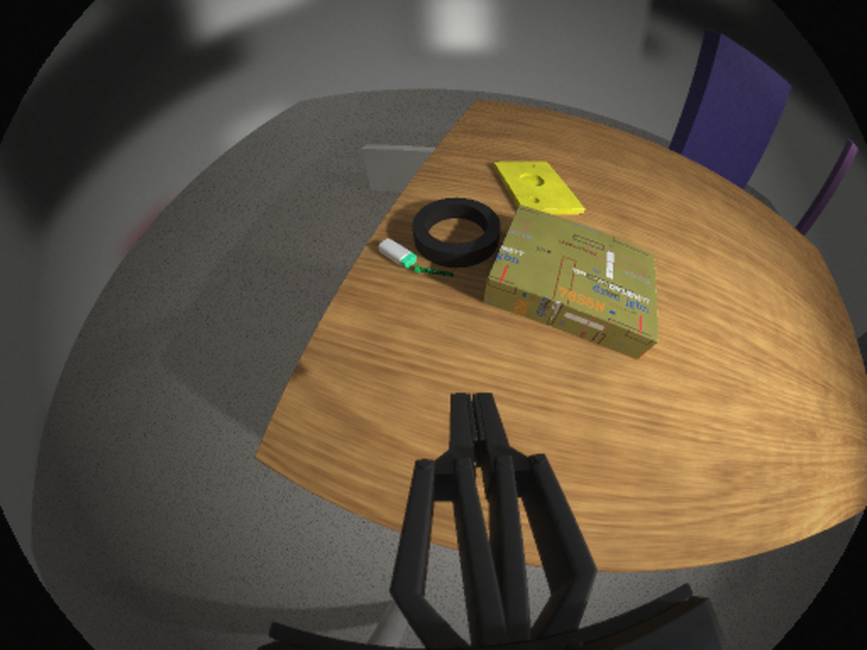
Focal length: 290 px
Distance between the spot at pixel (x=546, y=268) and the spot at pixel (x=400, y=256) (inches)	6
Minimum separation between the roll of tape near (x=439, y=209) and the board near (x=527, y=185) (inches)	2
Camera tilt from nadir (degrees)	31
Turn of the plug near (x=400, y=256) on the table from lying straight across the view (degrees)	43
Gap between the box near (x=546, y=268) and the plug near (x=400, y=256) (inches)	4
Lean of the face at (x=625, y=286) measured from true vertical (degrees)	90
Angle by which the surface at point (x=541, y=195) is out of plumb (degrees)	87
